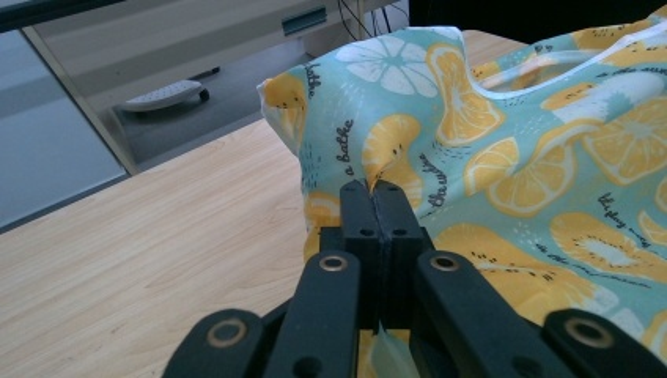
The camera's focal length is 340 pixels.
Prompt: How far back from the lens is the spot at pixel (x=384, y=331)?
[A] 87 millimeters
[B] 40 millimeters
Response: A

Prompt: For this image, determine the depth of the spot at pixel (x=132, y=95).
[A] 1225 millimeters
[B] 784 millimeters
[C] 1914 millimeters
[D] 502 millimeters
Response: A

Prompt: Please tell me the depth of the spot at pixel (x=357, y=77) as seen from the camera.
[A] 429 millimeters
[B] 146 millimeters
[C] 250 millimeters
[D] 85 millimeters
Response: B

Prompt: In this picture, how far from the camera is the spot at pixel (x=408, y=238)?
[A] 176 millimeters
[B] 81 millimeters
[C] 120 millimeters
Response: B

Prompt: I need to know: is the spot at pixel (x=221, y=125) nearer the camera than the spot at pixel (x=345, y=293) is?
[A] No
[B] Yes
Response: A

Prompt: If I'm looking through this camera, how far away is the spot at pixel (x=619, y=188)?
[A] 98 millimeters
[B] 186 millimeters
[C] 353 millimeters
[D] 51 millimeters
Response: B

